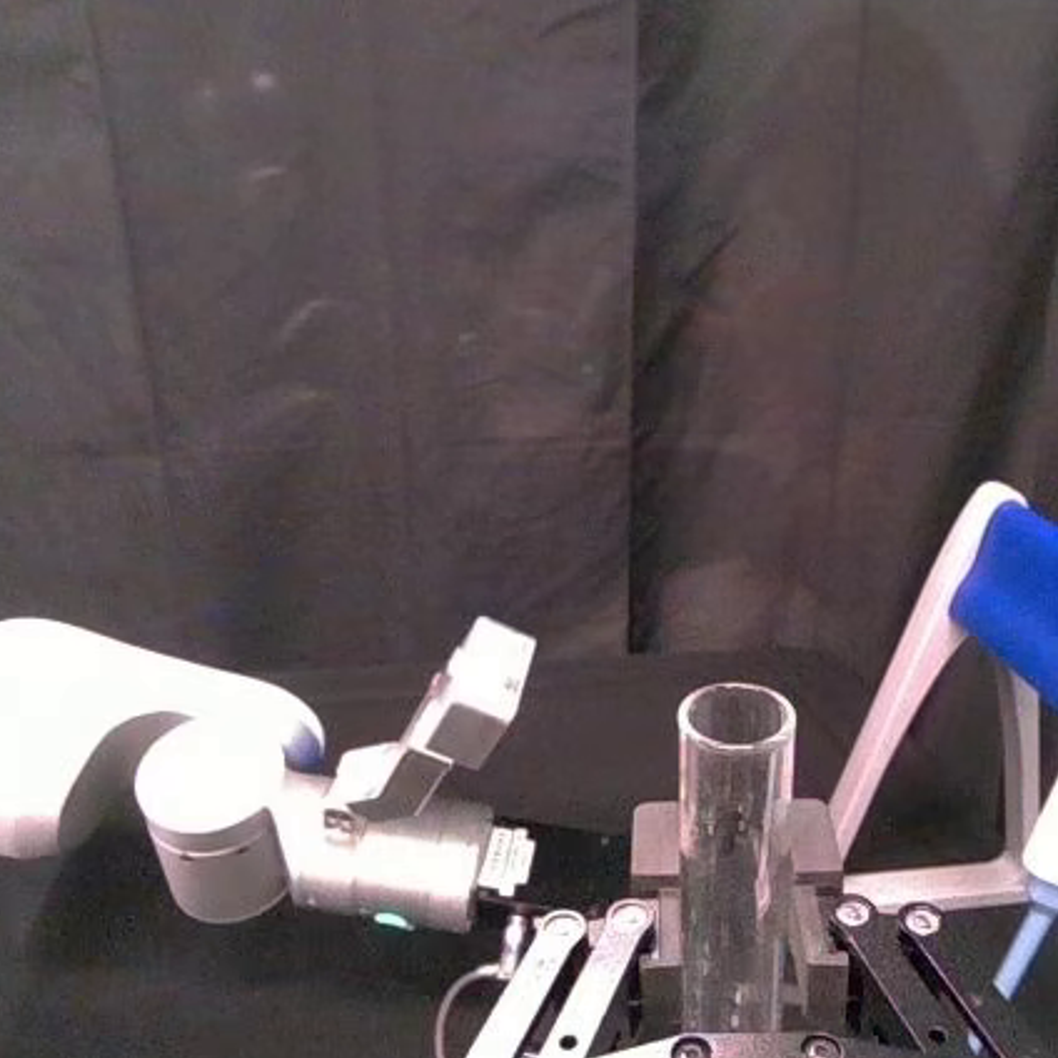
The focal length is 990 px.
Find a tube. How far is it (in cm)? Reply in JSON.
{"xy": [727, 802], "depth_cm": 15.7}
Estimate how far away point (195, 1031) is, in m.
0.482
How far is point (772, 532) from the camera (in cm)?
90.5
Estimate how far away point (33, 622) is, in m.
0.460
